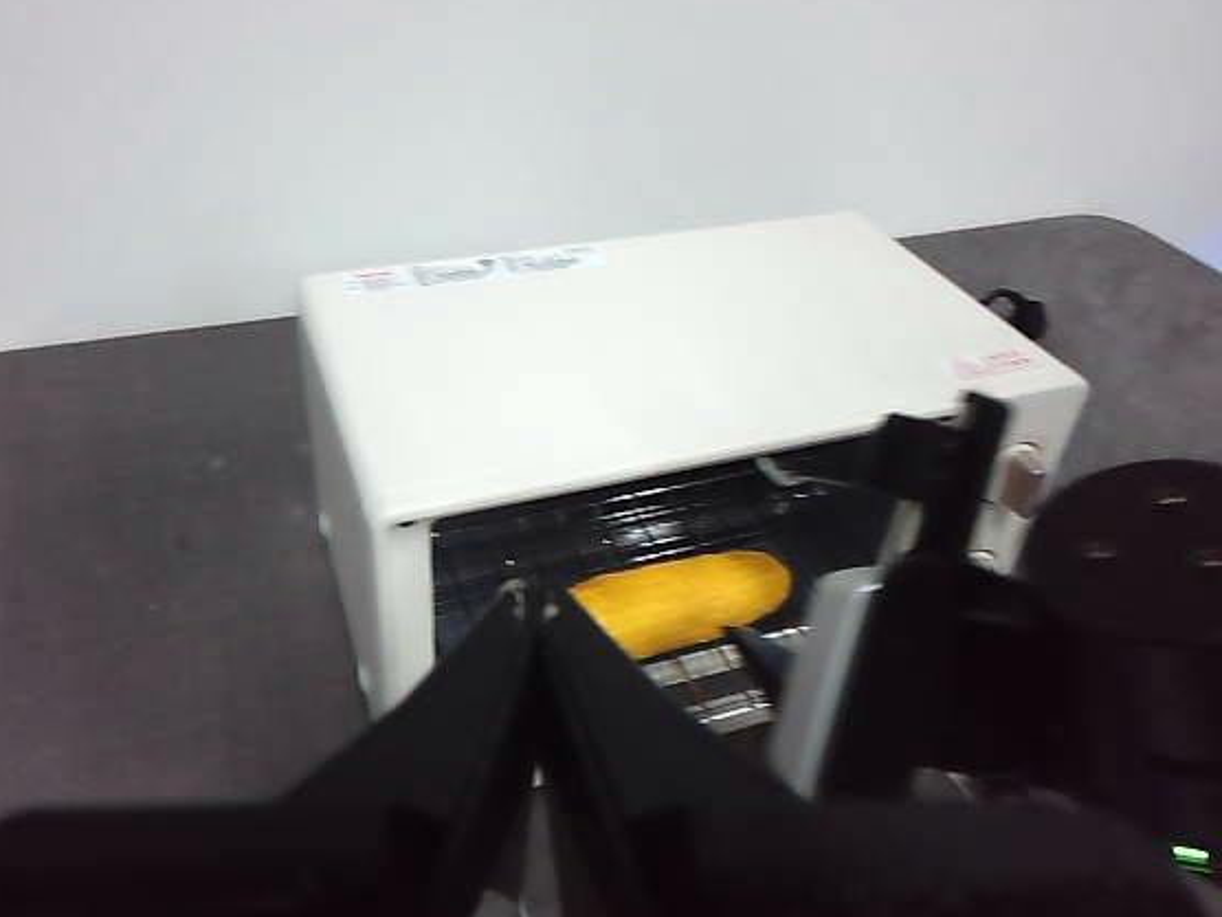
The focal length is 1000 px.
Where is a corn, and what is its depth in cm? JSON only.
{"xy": [678, 603], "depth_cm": 48.6}
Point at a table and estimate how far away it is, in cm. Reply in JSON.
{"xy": [60, 520], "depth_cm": 67.4}
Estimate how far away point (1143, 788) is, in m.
0.24
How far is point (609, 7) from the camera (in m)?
0.81
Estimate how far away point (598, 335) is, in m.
0.50
